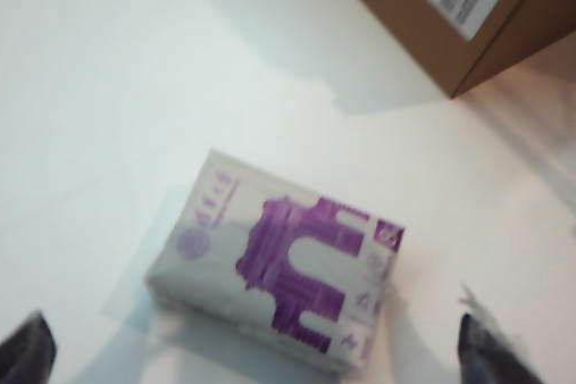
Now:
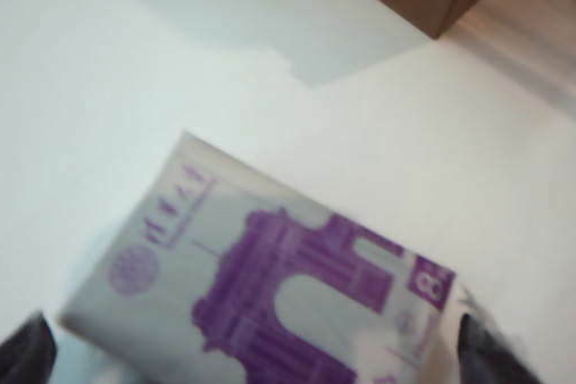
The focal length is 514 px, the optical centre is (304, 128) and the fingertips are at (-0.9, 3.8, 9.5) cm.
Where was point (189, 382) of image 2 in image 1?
[237, 310]
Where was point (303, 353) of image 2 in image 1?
[310, 285]
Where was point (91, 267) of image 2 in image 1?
[162, 244]
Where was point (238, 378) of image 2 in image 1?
[269, 304]
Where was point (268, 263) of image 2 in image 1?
[281, 231]
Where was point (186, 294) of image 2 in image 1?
[230, 256]
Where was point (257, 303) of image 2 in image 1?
[277, 257]
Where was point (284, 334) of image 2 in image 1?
[297, 274]
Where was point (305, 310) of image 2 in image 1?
[308, 259]
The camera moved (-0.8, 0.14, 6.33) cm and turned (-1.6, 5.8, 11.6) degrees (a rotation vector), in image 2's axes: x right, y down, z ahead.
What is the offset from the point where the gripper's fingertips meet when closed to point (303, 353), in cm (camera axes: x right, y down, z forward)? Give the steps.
In image 1: (310, 285)
Lens distortion: small
Corrected for the turn = (310, 285) rotated by (1.6, -5.8, -11.6) degrees = (288, 271)
Shift in y = 271 - 353 = -82 px
Pixels from centre = 271 - 128 = 143 px
Depth = (focal length * move down - pixels from centre * move ahead) / shift = (514 * 0.14 - 143 * 6.33) / (-82) = (71.96 - 905.19) / (-82) = -833.23 / (-82) = 10.2 cm
Right of the camera = (x - centre x) * depth / focal length = (303 - 304) * 10.2 / 514 = 0.0 cm
Down from the camera = (y - centre y) * depth / focal length = (353 - 128) * 10.2 / 514 = 4.5 cm
Offset = (right, down, depth) - fingertips = (0.0, 4.5, 10.2) - (-0.9, 3.8, 9.5) = (0.9, 0.7, 0.7) cm
Would closing now pinch that exact spot? yes
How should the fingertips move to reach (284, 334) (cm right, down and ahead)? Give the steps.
In image 1: (297, 274)
Lens distortion: small
Corrected for the turn = (297, 274) rotated by (1.6, -5.8, -11.6) degrees = (273, 263)
Shift in y = 263 - 334 = -71 px
Pixels from centre = 263 - 128 = 135 px
Depth = (focal length * move down - pixels from centre * move ahead) / shift = (514 * 0.14 - 135 * 6.33) / (-71) = (71.96 - 854.55) / (-71) = -782.59 / (-71) = 11.0 cm
Right of the camera = (x - centre x) * depth / focal length = (284 - 304) * 11.0 / 514 = -0.4 cm
Down from the camera = (y - centre y) * depth / focal length = (334 - 128) * 11.0 / 514 = 4.4 cm
Offset = (right, down, depth) - fingertips = (-0.4, 4.4, 11.0) - (-0.9, 3.8, 9.5) = (0.5, 0.6, 1.5) cm
Would closing now pinch that exact spot? maybe
